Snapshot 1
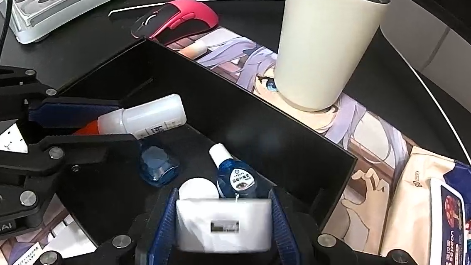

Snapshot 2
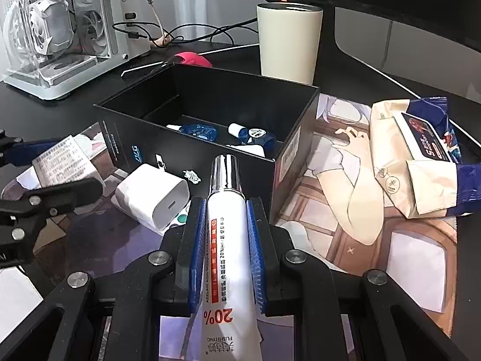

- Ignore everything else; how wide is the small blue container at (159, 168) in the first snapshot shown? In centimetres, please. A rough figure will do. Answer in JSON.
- {"result_cm": 3}
